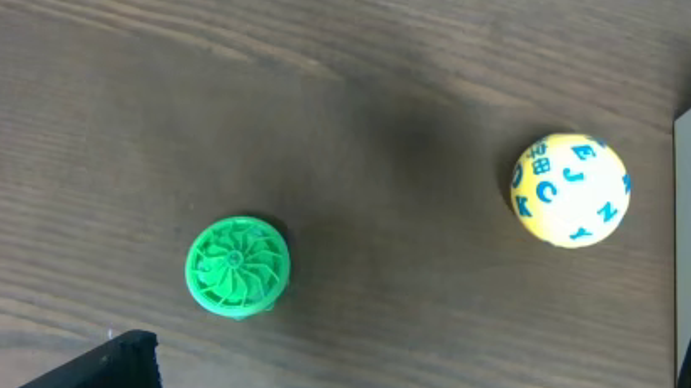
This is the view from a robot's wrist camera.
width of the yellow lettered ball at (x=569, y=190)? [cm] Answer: 6.2 centimeters
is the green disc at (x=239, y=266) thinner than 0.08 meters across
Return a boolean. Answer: true
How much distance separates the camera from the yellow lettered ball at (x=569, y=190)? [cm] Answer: 28.4 centimeters
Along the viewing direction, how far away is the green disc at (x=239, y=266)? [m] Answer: 0.278 meters
